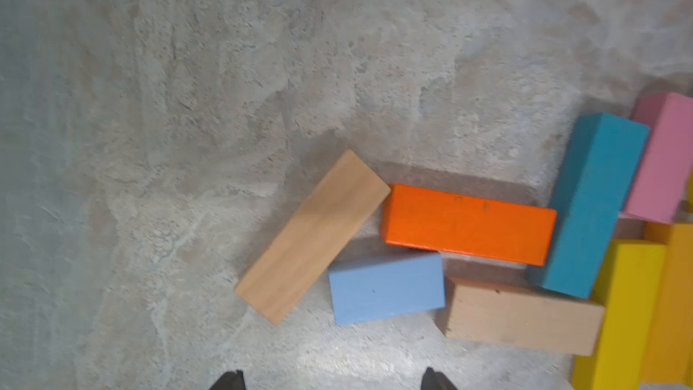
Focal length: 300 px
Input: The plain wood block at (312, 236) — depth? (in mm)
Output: approx. 146 millimetres
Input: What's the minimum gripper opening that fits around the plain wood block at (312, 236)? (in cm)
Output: approx. 2.9 centimetres
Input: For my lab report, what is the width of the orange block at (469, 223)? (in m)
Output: approx. 0.029 metres
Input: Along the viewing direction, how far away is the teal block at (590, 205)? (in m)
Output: approx. 0.156 metres
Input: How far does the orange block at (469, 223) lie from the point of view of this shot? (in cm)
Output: approx. 15.3 centimetres
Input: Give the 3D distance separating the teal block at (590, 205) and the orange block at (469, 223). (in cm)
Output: approx. 6.5 centimetres
